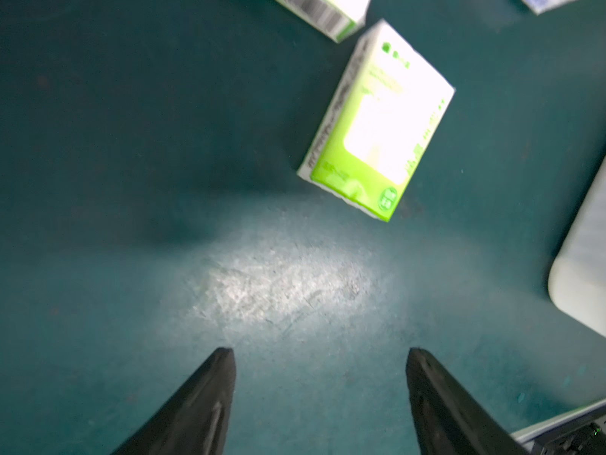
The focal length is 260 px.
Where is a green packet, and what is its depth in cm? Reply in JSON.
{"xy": [379, 122], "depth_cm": 11.9}
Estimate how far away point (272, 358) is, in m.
0.163
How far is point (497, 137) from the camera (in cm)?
18.0
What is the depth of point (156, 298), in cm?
13.0
